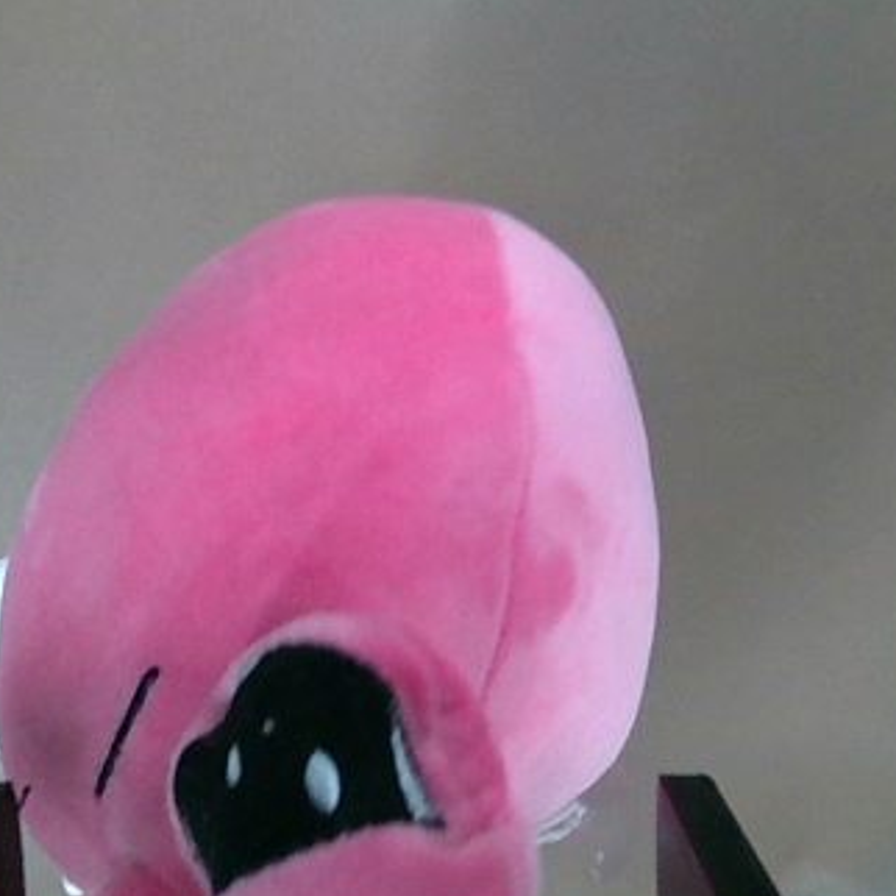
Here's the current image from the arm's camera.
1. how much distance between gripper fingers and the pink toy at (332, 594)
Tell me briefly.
3.0 cm.
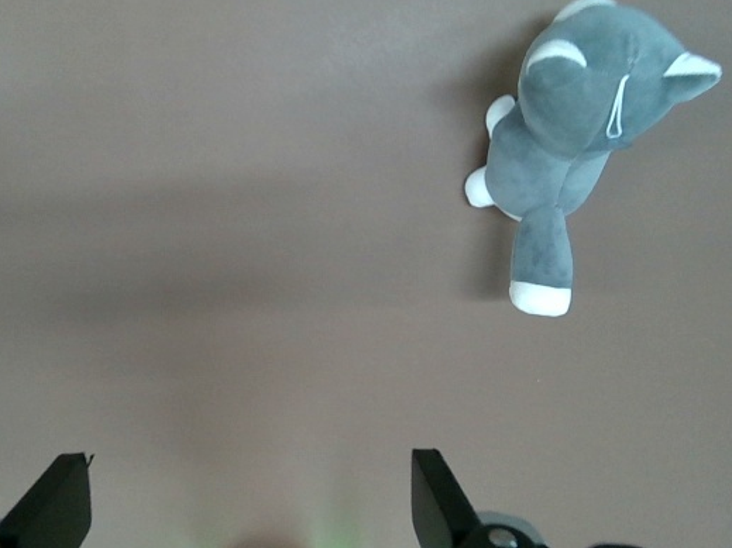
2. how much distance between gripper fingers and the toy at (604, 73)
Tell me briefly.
38.8 cm.
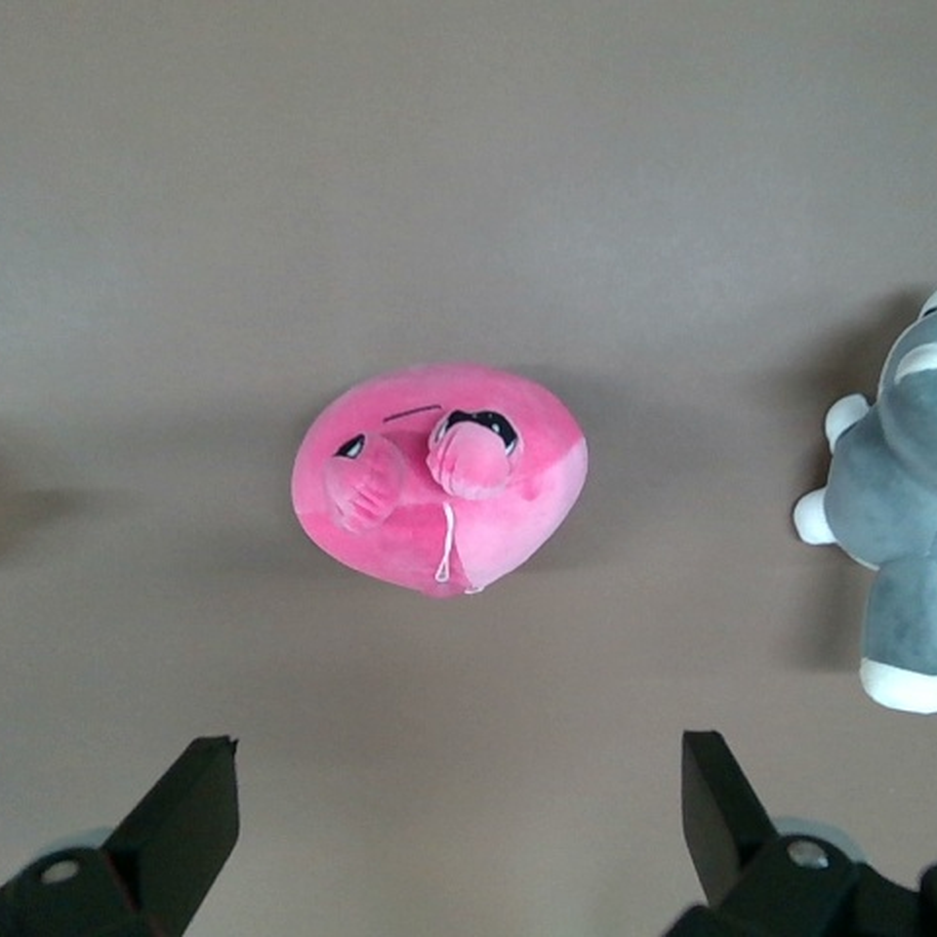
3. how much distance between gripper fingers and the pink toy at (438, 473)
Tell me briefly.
23.2 cm.
